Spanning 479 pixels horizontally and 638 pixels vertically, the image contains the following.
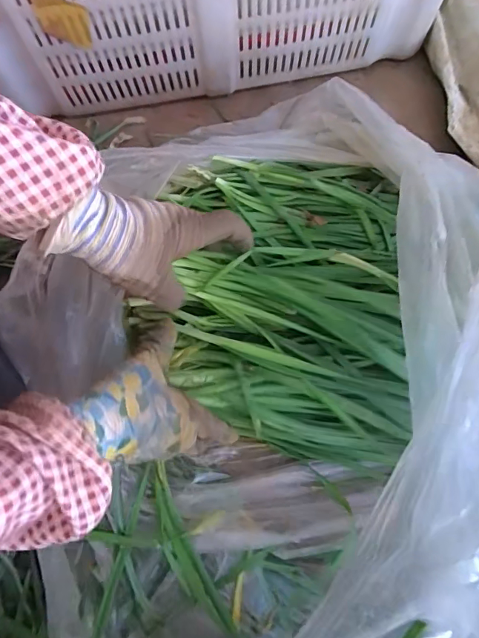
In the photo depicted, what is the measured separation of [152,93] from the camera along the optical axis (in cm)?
58.5

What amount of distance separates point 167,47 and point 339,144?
23.8cm

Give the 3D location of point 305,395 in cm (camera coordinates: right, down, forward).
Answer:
(6.0, 6.9, 40.4)

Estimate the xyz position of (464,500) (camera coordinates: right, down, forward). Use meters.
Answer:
(0.104, 0.084, 0.208)

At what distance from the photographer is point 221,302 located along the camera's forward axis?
389 millimetres

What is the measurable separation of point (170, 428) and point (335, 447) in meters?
0.161

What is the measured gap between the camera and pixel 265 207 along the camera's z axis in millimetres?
425

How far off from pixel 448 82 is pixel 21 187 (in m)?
0.539

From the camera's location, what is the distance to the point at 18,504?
250 millimetres

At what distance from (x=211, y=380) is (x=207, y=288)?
8.0 cm

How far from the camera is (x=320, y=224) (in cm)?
43.4

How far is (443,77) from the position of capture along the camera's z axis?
560 millimetres

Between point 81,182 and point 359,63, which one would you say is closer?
point 81,182

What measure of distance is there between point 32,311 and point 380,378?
0.347 metres

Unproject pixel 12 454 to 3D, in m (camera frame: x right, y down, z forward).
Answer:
(-0.134, 0.080, 0.262)

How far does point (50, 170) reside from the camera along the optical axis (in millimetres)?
266

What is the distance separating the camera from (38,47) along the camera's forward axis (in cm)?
49.3

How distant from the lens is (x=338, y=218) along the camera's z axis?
443mm

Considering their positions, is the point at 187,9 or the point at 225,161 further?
the point at 187,9

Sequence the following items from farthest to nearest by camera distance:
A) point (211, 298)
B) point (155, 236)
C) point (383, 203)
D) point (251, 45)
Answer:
1. point (251, 45)
2. point (383, 203)
3. point (211, 298)
4. point (155, 236)

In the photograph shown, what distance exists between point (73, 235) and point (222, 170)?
17.6cm

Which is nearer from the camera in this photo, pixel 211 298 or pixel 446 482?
pixel 446 482

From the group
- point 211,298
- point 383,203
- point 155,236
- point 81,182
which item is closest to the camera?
point 81,182
